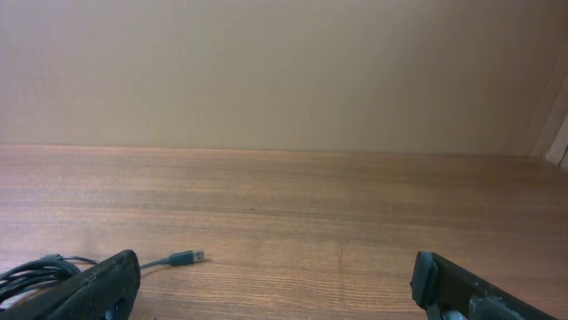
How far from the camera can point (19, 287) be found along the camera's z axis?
27.9cm

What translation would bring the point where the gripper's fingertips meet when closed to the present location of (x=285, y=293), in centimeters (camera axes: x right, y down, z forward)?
(0.5, 10.7, 20.7)

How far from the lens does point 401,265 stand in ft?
1.108

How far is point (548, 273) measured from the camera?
0.328 meters

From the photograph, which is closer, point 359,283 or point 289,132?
point 359,283

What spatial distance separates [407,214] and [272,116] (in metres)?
0.325

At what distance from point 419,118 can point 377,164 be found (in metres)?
0.137

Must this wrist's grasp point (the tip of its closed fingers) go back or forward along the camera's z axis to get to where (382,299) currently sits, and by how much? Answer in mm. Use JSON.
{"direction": "forward", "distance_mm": 202}

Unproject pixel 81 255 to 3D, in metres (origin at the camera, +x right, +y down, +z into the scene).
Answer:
(-0.244, 0.117, 0.347)

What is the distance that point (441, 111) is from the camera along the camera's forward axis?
587mm

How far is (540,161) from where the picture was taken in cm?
59.4

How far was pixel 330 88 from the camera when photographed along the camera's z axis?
57.7 centimetres

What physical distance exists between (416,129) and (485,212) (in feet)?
0.746

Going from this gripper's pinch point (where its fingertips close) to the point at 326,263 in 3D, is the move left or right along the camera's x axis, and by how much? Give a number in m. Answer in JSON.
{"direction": "right", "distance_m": 0.053}

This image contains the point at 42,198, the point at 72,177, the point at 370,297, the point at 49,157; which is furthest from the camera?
the point at 49,157

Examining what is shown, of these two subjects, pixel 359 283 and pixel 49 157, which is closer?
pixel 359 283

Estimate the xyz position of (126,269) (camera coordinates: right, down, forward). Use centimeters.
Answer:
(-4.7, 3.3, 8.6)

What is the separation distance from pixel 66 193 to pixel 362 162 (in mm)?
535

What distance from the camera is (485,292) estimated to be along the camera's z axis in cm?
6.7

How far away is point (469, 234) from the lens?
38.7 cm

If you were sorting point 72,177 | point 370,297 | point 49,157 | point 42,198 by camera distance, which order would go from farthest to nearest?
point 49,157
point 72,177
point 42,198
point 370,297

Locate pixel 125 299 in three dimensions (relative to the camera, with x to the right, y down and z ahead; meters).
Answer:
(-0.047, 0.042, 0.086)

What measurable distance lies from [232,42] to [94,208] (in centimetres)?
37.2

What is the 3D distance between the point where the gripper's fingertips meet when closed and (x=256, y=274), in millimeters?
251

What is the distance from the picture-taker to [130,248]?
360mm

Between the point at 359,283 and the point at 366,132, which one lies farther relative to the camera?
the point at 366,132

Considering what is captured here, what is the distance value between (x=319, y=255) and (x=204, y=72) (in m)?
0.417
